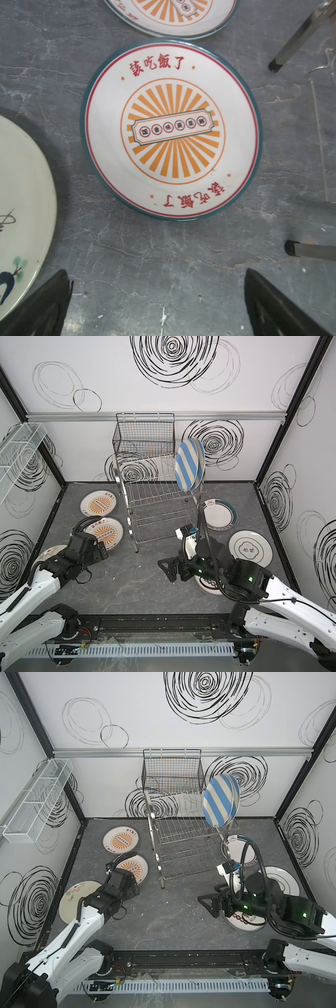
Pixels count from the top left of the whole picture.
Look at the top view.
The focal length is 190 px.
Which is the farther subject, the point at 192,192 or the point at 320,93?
the point at 320,93

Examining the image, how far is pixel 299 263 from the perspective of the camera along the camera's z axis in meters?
0.219

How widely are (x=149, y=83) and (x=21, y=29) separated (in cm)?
16.7

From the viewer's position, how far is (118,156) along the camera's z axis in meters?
0.197

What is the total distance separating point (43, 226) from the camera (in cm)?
16.2

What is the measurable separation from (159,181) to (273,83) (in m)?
0.213

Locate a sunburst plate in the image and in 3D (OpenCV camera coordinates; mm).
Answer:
[170,131], at (2, -40, 221)

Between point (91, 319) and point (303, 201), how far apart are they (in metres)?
0.263

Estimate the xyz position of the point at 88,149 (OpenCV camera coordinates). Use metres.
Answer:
(-0.078, -0.016, 0.181)

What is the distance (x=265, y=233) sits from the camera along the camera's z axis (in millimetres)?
220

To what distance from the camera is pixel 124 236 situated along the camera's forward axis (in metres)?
0.190

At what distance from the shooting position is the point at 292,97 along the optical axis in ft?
0.898

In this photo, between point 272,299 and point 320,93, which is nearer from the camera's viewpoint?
point 272,299

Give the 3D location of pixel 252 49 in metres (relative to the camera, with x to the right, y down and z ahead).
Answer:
(0.120, -0.160, 0.281)

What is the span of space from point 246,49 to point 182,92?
0.127 m

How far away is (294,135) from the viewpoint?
259 mm

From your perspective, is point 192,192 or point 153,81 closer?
point 192,192

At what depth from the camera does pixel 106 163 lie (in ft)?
0.609
